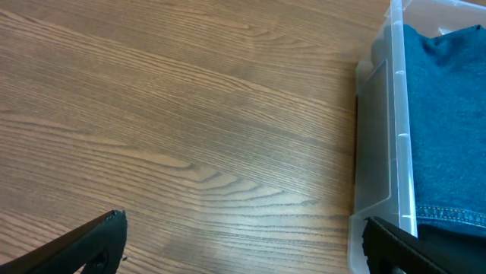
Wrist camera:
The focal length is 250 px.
Required end-effector translation to the blue cloth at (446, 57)? Answer in cm. Round it. Spell it out. Twenty-eight centimetres right / two centimetres up / twenty-eight centimetres forward
